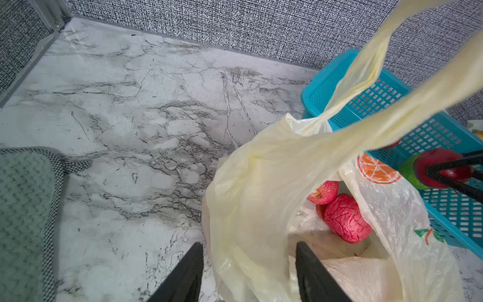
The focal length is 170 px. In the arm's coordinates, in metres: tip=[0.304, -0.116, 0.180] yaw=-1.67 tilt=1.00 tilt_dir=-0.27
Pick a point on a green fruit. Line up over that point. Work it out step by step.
Green fruit: pixel (405, 168)
Going straight down, the gripper lands at: (217, 253)
Gap right in the picture: about 0.388 m
Gap up in the picture: about 0.150 m
Picture right, in the arm's axes = (cos(yaw), sin(yaw)) = (cos(-1.67), sin(-1.67)) = (-0.099, -0.995)
Picture up, in the arm's axes = (-sin(yaw), cos(yaw)) = (0.995, -0.099)
Move = gap right * picture right + gap up * picture up = 0.388 * (-0.099, -0.995) + 0.150 * (0.995, -0.099) = (0.111, -0.401) m
Target = tip + move = (0.304, -0.116) + (0.111, -0.401) = (0.415, -0.517) m
Length of the move = sqrt(0.111^2 + (-0.401)^2) = 0.416 m
Lined up already (within 0.02 m)? 0.416 >= 0.02, so no
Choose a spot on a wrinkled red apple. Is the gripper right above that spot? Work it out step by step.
Wrinkled red apple: pixel (324, 194)
Going straight down, the gripper lands at: (217, 253)
Gap right in the picture: about 0.162 m
Gap up in the picture: about 0.077 m
Picture right, in the arm's axes = (cos(yaw), sin(yaw)) = (cos(-1.67), sin(-1.67)) = (-0.099, -0.995)
Picture up, in the arm's axes = (-sin(yaw), cos(yaw)) = (0.995, -0.099)
Move = gap right * picture right + gap up * picture up = 0.162 * (-0.099, -0.995) + 0.077 * (0.995, -0.099) = (0.061, -0.169) m
Target = tip + move = (0.304, -0.116) + (0.061, -0.169) = (0.365, -0.285) m
Length of the move = sqrt(0.061^2 + (-0.169)^2) = 0.180 m
Lined up (within 0.02 m)? 0.180 >= 0.02, so no
